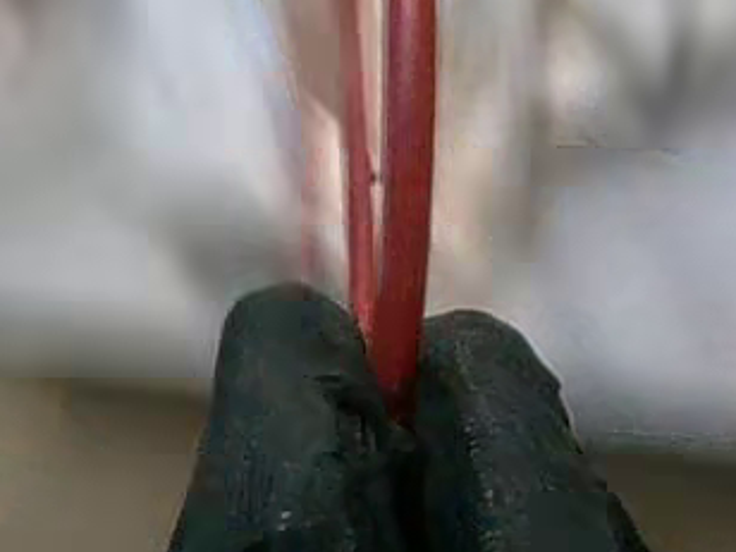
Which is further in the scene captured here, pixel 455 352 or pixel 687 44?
pixel 687 44

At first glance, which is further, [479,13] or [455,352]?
[479,13]

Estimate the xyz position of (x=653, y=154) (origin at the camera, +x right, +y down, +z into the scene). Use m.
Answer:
(0.076, -0.033, 0.264)

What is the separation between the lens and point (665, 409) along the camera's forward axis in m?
0.214

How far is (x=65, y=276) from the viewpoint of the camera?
0.989 feet

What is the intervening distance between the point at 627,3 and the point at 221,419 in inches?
8.48

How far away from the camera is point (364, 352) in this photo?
85mm

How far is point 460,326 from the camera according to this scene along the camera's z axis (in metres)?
0.088

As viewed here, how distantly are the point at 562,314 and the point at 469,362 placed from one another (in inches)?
6.33

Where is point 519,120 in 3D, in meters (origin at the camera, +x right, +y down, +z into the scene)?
(0.040, -0.042, 0.264)

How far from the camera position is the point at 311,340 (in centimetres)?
7.9

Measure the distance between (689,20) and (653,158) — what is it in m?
0.037

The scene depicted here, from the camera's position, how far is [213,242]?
281 millimetres

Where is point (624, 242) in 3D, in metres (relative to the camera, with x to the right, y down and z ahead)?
(0.064, -0.008, 0.247)

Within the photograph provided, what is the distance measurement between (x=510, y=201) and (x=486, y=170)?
0.011 meters

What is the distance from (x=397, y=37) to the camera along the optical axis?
0.272ft

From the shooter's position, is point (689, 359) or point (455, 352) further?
point (689, 359)

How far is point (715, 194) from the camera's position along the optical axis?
249 millimetres

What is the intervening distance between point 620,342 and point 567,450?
0.529 feet

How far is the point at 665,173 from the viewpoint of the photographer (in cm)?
25.8

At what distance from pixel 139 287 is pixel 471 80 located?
4.43 inches
